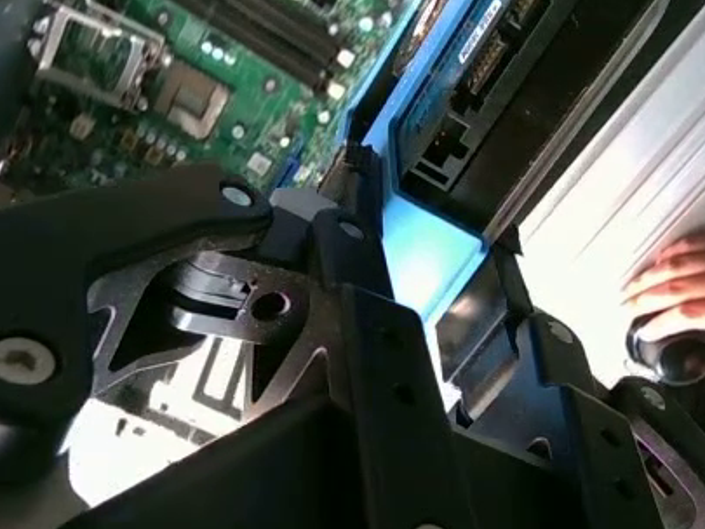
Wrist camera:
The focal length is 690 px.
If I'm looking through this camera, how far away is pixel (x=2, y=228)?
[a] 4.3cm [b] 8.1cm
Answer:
b
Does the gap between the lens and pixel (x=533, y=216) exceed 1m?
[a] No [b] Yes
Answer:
a
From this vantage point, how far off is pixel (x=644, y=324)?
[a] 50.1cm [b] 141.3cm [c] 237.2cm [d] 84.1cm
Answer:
a
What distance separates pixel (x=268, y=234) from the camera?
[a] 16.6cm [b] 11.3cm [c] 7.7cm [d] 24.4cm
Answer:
b
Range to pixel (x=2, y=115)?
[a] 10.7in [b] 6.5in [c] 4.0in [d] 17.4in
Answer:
d
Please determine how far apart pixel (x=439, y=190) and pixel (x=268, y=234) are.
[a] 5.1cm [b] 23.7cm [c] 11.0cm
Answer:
a
